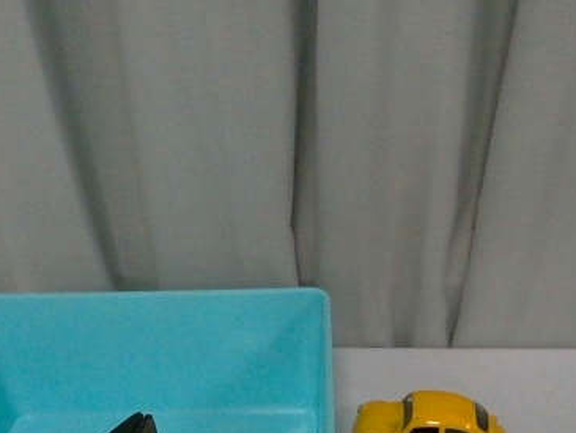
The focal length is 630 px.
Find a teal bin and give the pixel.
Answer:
(76, 373)

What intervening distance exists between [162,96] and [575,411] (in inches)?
14.76

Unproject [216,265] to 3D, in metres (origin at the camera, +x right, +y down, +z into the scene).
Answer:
(-0.055, 0.039, 0.494)

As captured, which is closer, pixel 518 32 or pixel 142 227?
pixel 518 32

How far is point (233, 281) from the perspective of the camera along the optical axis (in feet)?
1.64

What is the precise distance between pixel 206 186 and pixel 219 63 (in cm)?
8.9

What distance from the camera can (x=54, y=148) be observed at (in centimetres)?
44.1

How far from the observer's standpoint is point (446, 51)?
0.40 meters

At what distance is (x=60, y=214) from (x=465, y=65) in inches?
11.77

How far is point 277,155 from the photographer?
0.44 metres

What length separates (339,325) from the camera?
1.717 ft

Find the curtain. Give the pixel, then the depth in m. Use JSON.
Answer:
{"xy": [469, 103], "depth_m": 0.425}

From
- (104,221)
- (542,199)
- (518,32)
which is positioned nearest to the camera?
(518,32)

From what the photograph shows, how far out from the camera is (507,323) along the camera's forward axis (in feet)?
1.67

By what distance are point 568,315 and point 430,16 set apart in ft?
0.89

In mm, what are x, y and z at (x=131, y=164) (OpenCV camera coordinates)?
(-111, -36, 468)

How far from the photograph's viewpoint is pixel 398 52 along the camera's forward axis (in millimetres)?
401

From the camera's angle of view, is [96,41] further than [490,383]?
No

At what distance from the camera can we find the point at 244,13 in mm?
396
